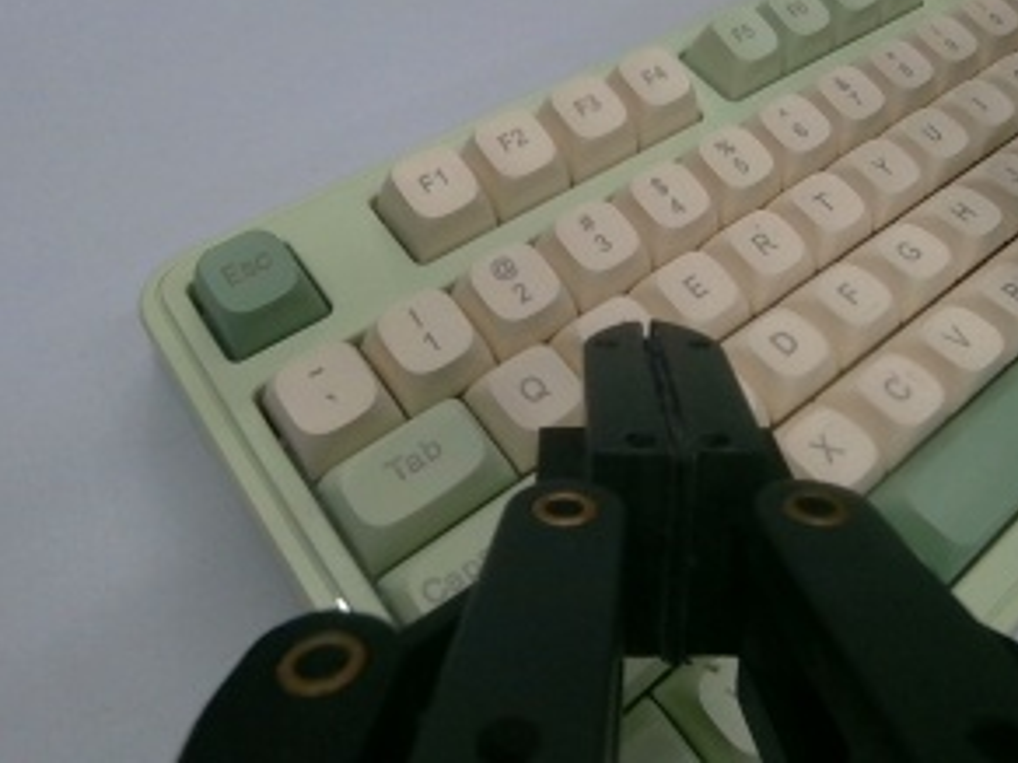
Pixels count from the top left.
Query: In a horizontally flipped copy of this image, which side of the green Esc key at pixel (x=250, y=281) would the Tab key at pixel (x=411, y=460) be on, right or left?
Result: Left.
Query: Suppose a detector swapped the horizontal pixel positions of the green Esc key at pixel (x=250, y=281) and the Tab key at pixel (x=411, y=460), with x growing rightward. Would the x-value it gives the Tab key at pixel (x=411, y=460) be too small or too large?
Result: Too small.
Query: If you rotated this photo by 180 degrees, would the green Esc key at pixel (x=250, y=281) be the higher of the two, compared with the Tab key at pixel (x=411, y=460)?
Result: No.
